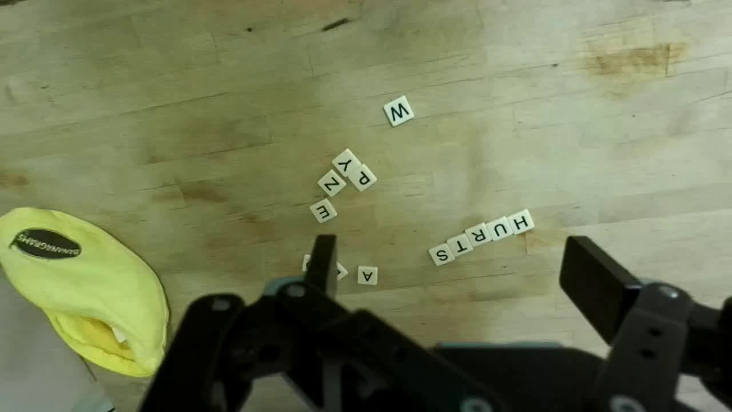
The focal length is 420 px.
Which one is closer to the lens, the point at [58, 385] or the point at [282, 115], in this image?
Answer:
The point at [282, 115]
Tell me how far into the scene the point at [710, 139] sits, measured from the camera.
Answer:
Around 32.2 cm
What's the depth to the point at [555, 219]?
Answer:
Around 36.3 cm
How far is the point at [472, 216] from where the picture was taken?
Answer:
Around 37.0 cm
Depth of the point at [583, 223] from the viewer?
Answer:
Around 36.2 cm
What is the distance between the camera and the point at [69, 189]?
Answer:
Around 40.1 cm
Distance, the point at [555, 219] to the point at [58, 385]?
Answer:
Around 56.5 cm
